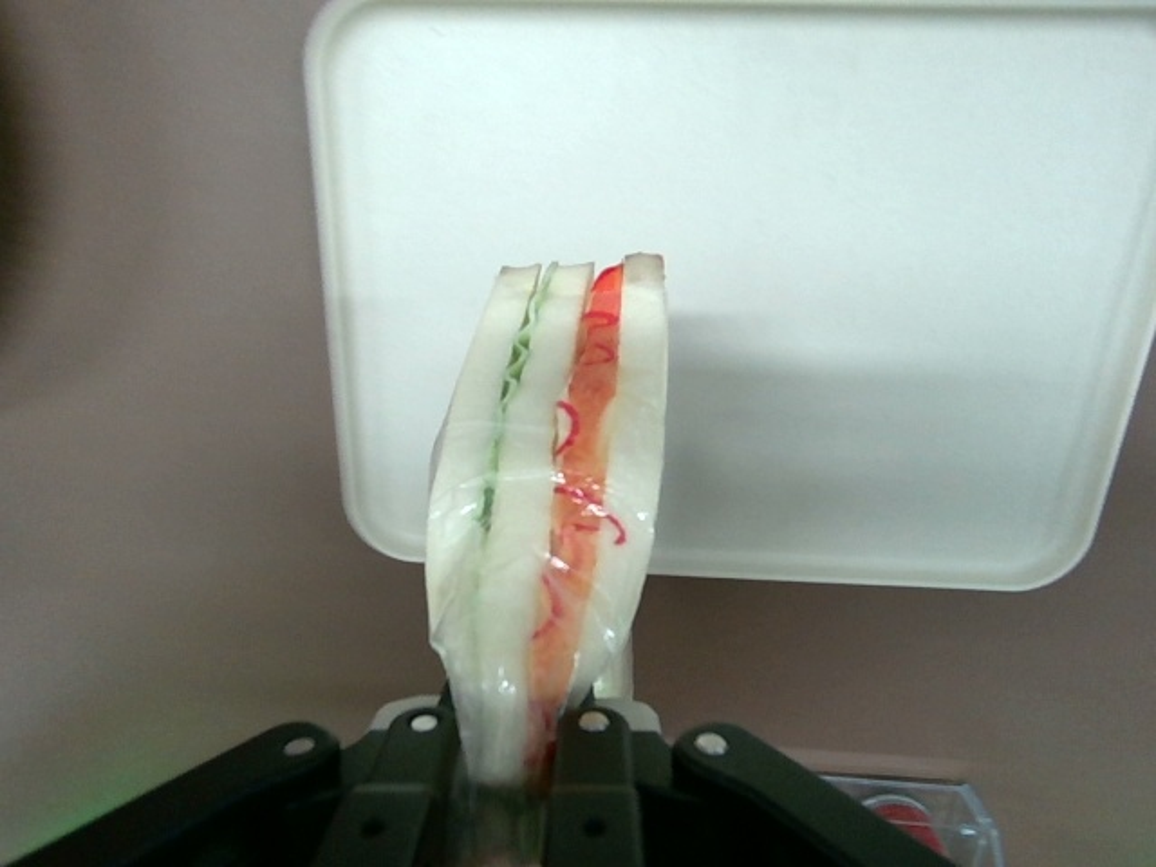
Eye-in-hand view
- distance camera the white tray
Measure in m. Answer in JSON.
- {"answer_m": 0.316}
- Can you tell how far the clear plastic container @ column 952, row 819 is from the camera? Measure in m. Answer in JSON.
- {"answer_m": 0.423}
